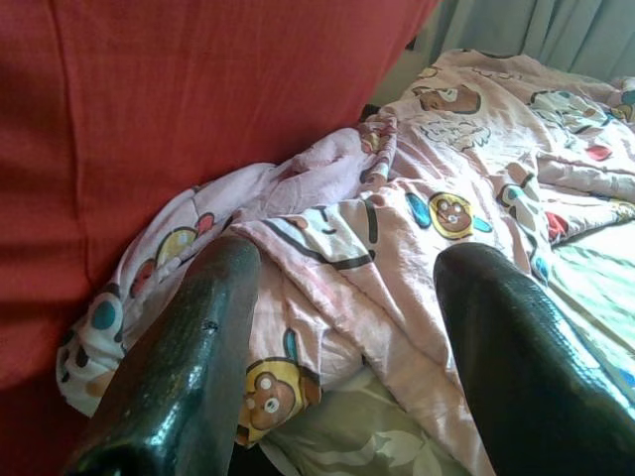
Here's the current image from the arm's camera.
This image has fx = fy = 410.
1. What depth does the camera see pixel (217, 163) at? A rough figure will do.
Approximately 502 millimetres
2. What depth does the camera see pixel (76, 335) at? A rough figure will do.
Approximately 391 millimetres
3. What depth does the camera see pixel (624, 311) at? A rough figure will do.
Approximately 525 millimetres
